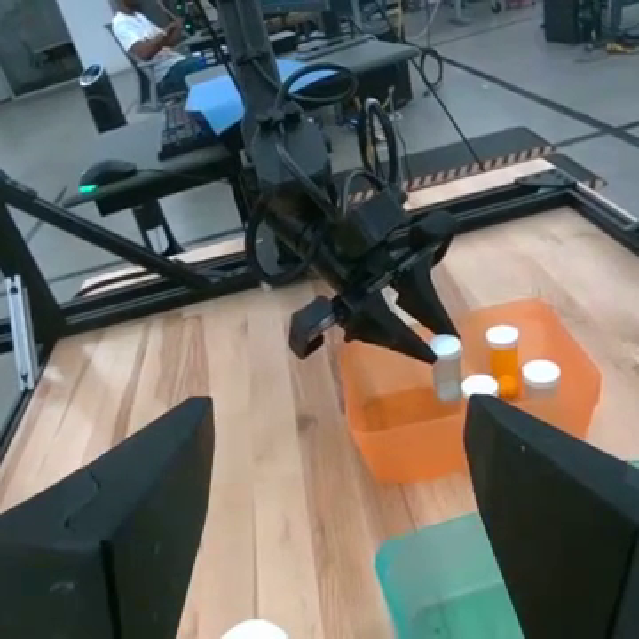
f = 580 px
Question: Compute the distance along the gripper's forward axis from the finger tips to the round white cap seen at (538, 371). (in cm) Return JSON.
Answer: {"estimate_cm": 30.0}

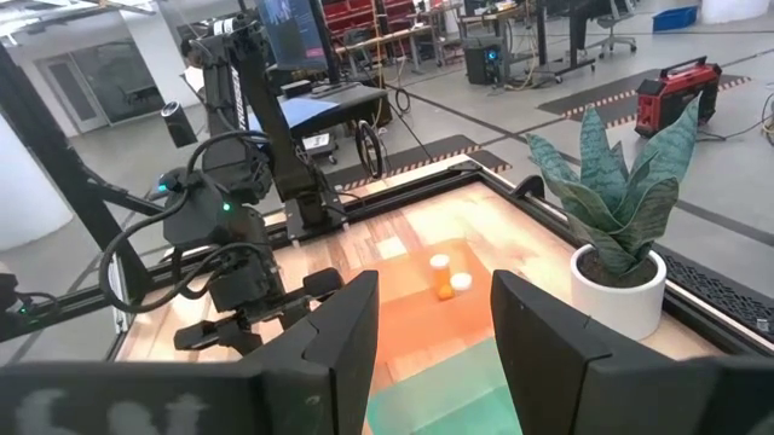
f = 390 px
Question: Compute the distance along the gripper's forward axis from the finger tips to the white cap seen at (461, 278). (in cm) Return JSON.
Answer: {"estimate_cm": 34.1}

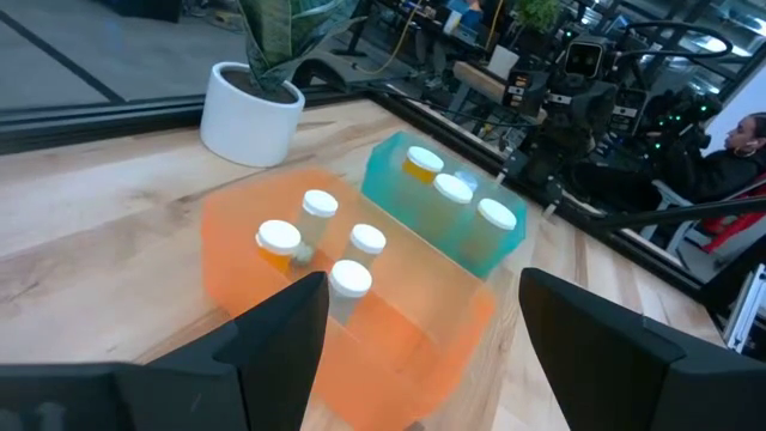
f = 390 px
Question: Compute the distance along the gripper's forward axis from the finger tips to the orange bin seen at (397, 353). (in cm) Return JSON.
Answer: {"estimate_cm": 14.7}

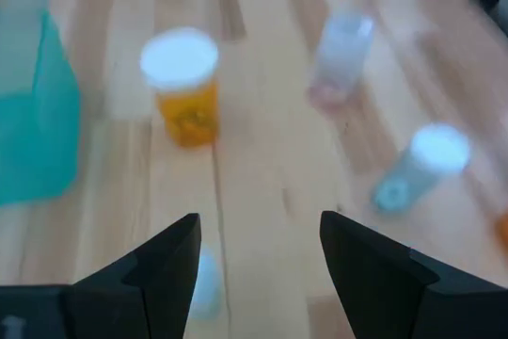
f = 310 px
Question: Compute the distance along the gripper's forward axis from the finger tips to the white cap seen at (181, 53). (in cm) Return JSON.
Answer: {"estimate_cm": 9.9}

